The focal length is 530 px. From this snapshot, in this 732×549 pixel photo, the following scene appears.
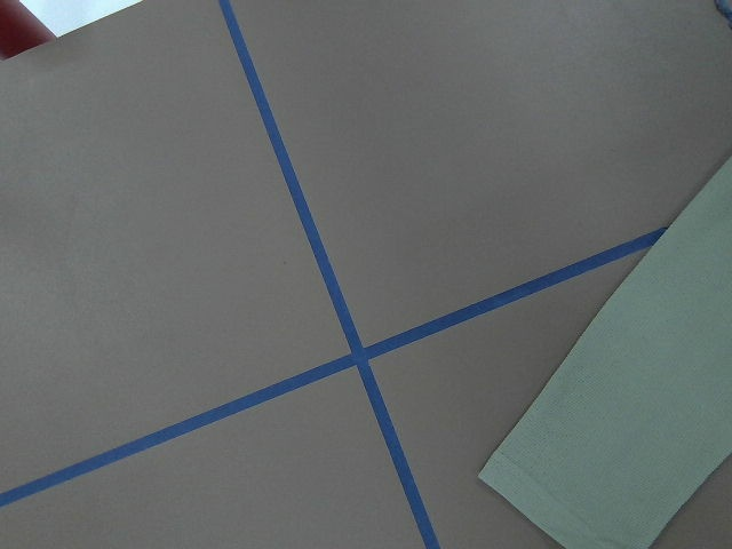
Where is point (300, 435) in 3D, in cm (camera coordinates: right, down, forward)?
(-5.2, 12.4, 41.9)

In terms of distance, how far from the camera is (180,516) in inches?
16.37

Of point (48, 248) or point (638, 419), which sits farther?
point (48, 248)

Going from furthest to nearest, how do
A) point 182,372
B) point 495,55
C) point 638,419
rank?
1. point 495,55
2. point 182,372
3. point 638,419

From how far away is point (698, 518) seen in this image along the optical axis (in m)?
0.380

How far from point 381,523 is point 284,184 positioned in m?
0.285

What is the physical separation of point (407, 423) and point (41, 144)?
0.420 m

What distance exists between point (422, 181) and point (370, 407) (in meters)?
0.192

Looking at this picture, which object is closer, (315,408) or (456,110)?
(315,408)

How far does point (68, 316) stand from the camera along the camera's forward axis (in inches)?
18.04

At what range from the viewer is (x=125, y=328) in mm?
451

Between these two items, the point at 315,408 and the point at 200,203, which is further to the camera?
the point at 200,203

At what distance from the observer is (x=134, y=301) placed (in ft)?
1.492

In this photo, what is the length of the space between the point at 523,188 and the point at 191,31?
34.2 centimetres

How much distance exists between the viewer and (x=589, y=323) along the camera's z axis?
0.415 metres

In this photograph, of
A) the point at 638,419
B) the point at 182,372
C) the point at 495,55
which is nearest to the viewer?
the point at 638,419

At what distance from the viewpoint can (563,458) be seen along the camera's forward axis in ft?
1.301

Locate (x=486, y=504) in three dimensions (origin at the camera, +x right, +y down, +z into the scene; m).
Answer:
(0.089, 0.169, 0.396)

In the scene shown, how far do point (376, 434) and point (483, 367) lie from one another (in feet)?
0.320

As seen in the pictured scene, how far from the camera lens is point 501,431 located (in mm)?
405

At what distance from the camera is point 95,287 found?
0.461 metres

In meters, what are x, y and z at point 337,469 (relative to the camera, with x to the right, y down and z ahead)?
(-0.022, 0.148, 0.411)

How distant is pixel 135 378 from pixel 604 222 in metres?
0.404
